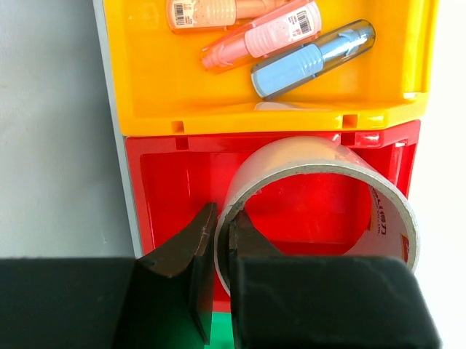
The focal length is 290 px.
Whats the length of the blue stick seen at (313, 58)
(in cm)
Approx. 8.6cm

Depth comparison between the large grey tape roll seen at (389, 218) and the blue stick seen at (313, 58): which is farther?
The blue stick

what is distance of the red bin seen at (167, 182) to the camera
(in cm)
Approx. 20.5cm

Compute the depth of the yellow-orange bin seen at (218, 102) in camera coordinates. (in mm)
Approx. 218mm

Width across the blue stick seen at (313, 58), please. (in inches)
Approx. 0.8in

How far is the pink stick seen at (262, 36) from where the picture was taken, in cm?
Approx. 18.7cm

